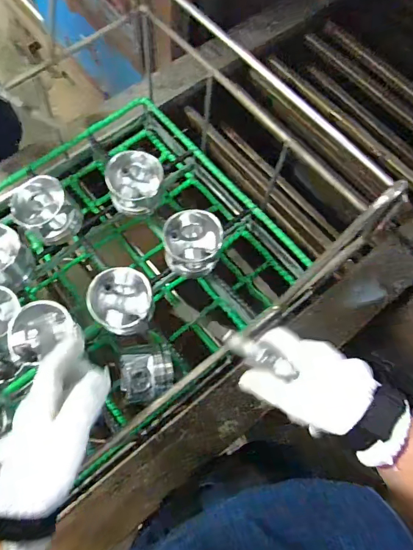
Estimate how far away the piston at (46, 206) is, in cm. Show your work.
Edges: (23, 184), (68, 241)
Physical span ≈ 11.9 cm
Span in the image = √((68 − 23)² + (241 − 184)²) = 73 px
Focal length ≈ 400 px
Depth = focal length × physical span / span in the image = 400 × 11.9 / 73 = 65.2 cm
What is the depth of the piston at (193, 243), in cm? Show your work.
Edges: (192, 209), (192, 277)
Physical span ≈ 10.7 cm
Span in the image = 277 − 209 = 68 px
Depth = focal length × physical span / span in the image = 400 × 10.7 / 68 = 62.9 cm
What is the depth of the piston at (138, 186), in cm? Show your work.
Edges: (134, 150), (134, 215)
Physical span ≈ 10.6 cm
Span in the image = 215 − 150 = 65 px
Depth = focal length × physical span / span in the image = 400 × 10.6 / 65 = 65.2 cm
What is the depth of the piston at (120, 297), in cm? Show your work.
Edges: (120, 266), (120, 336)
Physical span ≈ 9.9 cm
Span in the image = 336 − 266 = 70 px
Depth = focal length × physical span / span in the image = 400 × 9.9 / 70 = 56.6 cm
